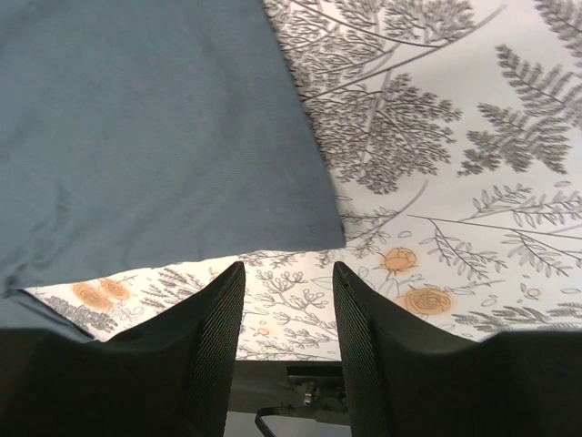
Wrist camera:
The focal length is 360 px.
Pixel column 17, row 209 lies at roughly 26.7 centimeters from the camera.
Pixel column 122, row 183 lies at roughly 22.0 centimeters from the camera.
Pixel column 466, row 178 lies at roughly 16.0 centimeters from the camera.
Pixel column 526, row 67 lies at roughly 12.5 centimeters from the camera.
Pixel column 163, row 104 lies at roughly 17.5 centimeters from the camera.
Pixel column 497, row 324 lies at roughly 21.8 centimeters from the camera.
